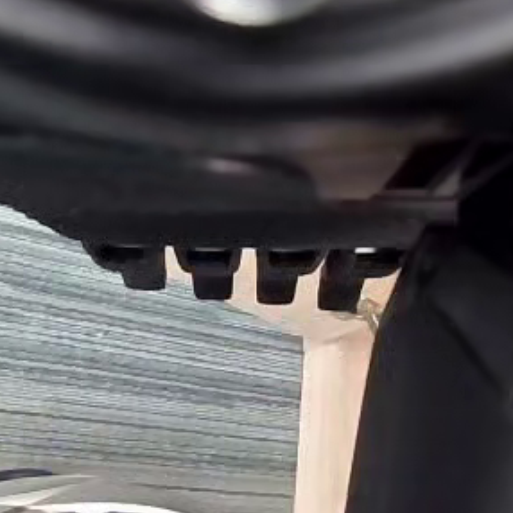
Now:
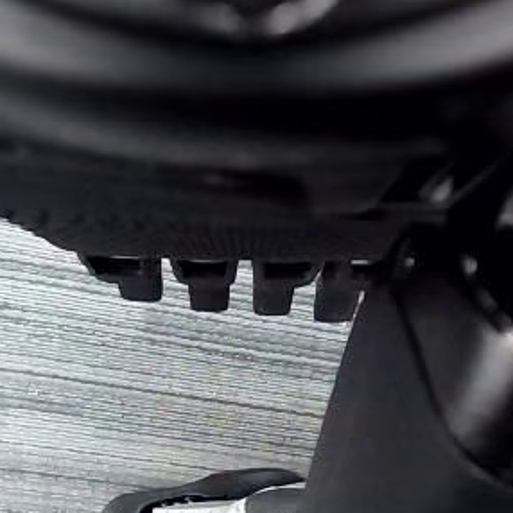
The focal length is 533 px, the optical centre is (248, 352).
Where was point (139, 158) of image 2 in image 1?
on the gripper
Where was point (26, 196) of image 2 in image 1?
on the gripper
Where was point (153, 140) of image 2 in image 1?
on the gripper
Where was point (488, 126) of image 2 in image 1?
on the gripper
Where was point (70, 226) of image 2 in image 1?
on the gripper
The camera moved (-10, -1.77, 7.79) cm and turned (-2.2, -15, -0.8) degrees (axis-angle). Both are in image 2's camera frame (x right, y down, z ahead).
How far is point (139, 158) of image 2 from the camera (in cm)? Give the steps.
In image 1: it moves with the camera, so can't triangulate
Estimated depth ≈ 4.6 cm
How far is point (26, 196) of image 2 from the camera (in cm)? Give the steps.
In image 1: it moves with the camera, so can't triangulate
Estimated depth ≈ 5.7 cm
